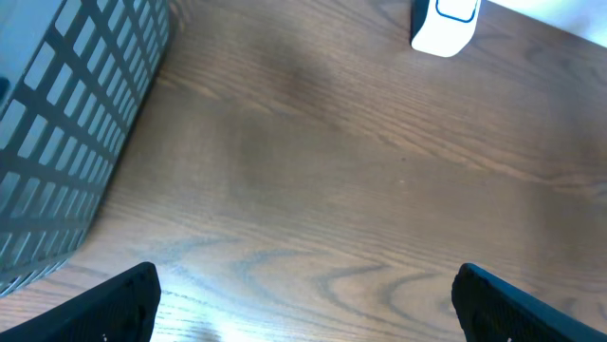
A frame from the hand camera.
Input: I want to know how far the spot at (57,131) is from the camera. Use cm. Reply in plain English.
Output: In camera coordinates, the spot at (57,131) has a depth of 20.4 centimeters.
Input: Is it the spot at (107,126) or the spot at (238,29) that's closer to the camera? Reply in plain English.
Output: Of the spot at (107,126) and the spot at (238,29), the one in front from the camera's view is the spot at (107,126).
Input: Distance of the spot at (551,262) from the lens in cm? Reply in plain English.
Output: The camera depth at the spot at (551,262) is 52.0 centimeters.
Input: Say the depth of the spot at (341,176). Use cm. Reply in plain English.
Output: Relative to the camera, the spot at (341,176) sits at a depth of 45.5 centimeters.
